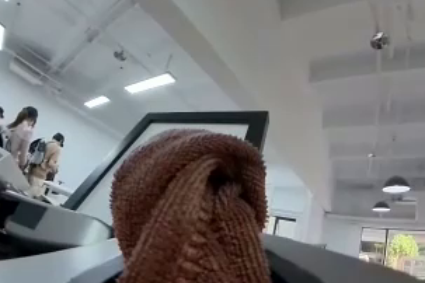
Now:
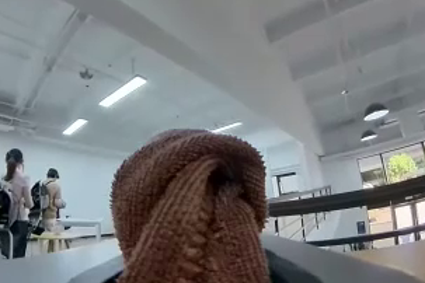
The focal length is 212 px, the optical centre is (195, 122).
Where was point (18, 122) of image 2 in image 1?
[47, 80]
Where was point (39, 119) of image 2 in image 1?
[67, 84]
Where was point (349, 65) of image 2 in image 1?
[385, 129]
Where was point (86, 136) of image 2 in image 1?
[104, 114]
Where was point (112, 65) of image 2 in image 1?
[150, 55]
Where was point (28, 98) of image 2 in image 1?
[63, 61]
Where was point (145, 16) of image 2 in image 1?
[181, 11]
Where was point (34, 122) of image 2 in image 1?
[61, 84]
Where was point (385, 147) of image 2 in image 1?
[393, 224]
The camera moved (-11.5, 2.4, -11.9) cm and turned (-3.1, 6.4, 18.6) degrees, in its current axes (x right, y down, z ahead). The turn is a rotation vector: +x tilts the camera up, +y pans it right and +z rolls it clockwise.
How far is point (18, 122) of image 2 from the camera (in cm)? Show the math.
Same point in image 1: (47, 80)
Lens distortion: too large to triangulate
Estimated depth ~ 468.5 cm
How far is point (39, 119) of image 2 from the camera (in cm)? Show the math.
Same point in image 1: (67, 84)
Lens distortion: too large to triangulate
Estimated depth ~ 511.7 cm
